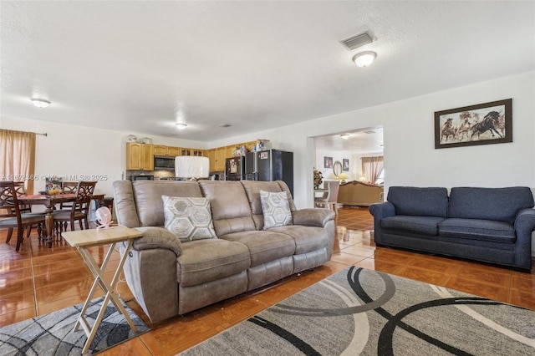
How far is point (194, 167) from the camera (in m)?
2.74
